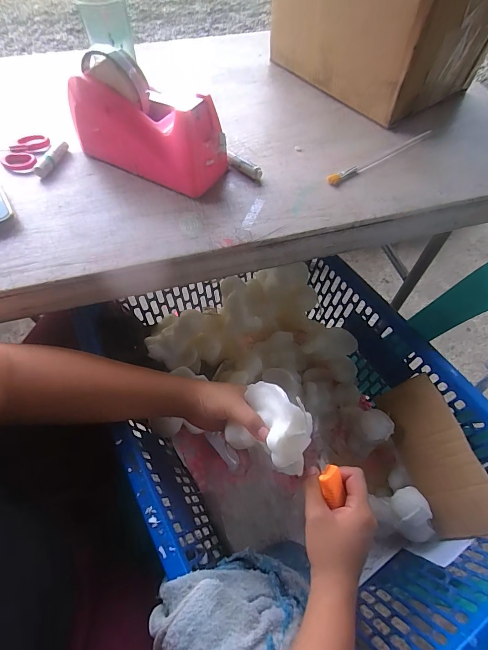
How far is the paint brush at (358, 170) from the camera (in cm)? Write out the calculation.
Edges: (326, 181), (430, 133)
Real span across the view: about 15.6 cm
Apparent span = sqrt((430 - 326)^2 + (181 - 133)^2) = 115 px
Focal length: about 330 px
Distance from the camera = focal length * real span / apparent span = 330 * 15.6 / 115 = 44.8 cm
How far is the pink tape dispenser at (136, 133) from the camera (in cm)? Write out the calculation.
Edges: (67, 84), (227, 168)
Real span across the view: about 21.5 cm
Apparent span = sqrt((227 - 67)^2 + (168 - 84)^2) = 181 px
Distance from the camera = focal length * real span / apparent span = 330 * 21.5 / 181 = 39.2 cm
